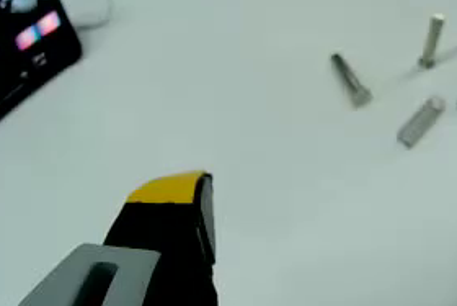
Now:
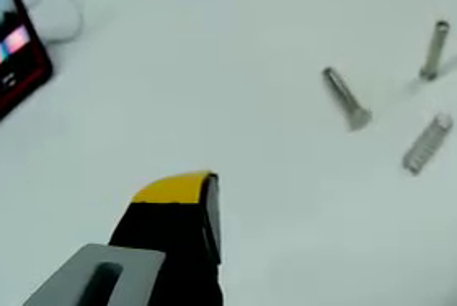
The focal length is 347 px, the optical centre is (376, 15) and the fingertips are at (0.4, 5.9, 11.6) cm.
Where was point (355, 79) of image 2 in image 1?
[358, 64]
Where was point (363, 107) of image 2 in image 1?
[365, 87]
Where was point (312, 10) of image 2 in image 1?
[322, 4]
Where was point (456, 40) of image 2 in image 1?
[453, 33]
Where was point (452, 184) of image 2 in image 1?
[443, 159]
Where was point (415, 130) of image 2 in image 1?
[410, 109]
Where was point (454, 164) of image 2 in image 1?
[448, 143]
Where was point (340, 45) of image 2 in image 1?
[346, 34]
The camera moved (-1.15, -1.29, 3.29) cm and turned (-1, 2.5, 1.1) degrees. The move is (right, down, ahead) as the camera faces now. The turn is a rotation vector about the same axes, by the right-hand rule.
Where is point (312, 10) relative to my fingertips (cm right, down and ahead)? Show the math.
Same point in image 1: (322, 4)
Lens distortion: small
Without the rotation = (322, 4) rotated by (1, -2.5, -1.1) degrees = (306, -1)
Shift in y = -1 - 10 = -11 px
Pixels from centre = -1 - 15 = -16 px
Depth = (focal length × move down - pixels from centre × move ahead) / shift = (347 × (-1.29) - (-16) × 3.29) / (-11) = (-447.63 - (-52.64)) / (-11) = -394.99 / (-11) = 35.9 cm
Right of the camera = (x - centre x) × depth / focal length = (312 - 376) × 35.9 / 347 = -6.6 cm
Down from the camera = (y - centre y) × depth / focal length = (10 - 15) × 35.9 / 347 = -0.5 cm
From the fingertips = (right, down, depth) - fingertips = (-6.6, -0.5, 35.9) - (0.4, 5.9, 11.6) = (-7.0, -6.4, 24.3) cm
Would closing now pinch that exact spot? no
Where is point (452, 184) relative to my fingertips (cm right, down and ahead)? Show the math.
Same point in image 1: (443, 159)
Lens distortion: too large to triangulate
Estimated depth ≈ 22.2 cm
Right of the camera ≈ 5.5 cm
Down from the camera ≈ 12.0 cm
From the fingertips = (right, down, depth) - fingertips = (5.5, 12.0, 22.2) - (0.4, 5.9, 11.6) = (5.1, 6.1, 10.6) cm
Would closing now pinch that exact spot? no
